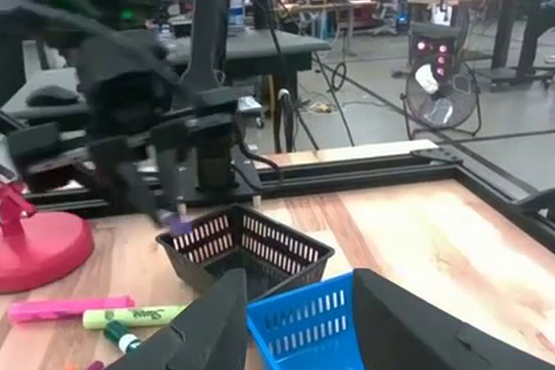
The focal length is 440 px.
Q: How far forward is the blue perforated plastic basket at pixel (317, 334), measured from the fingertips along where the gripper points? Answer in cm.
A: 21.9 cm
Q: Could you tell me the side and height adjustment to line the gripper up with the blue perforated plastic basket at pixel (317, 334)? Answer in cm.
A: right by 3.9 cm / down by 17.7 cm
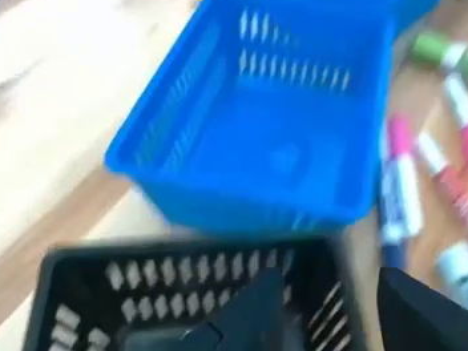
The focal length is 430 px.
Q: How far forward is the black tray at pixel (185, 301), measured from the fingertips along where the gripper points? Answer in cm.
A: 6.5 cm
Q: Could you tell me the side and height adjustment to line the gripper up with the black tray at pixel (185, 301)? Answer in cm.
A: left by 5.7 cm / down by 4.4 cm
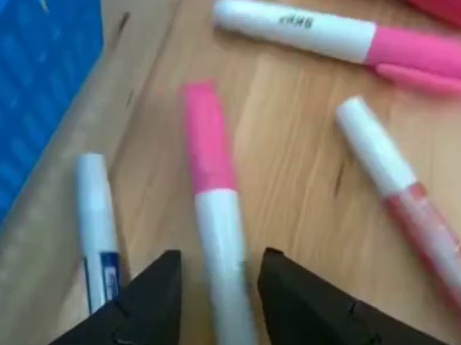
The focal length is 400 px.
Q: Could you tell me the side and height adjustment to line the gripper up with the pink-and-white marker at pixel (213, 210)? Answer in cm.
A: left by 0.3 cm / up by 1.9 cm
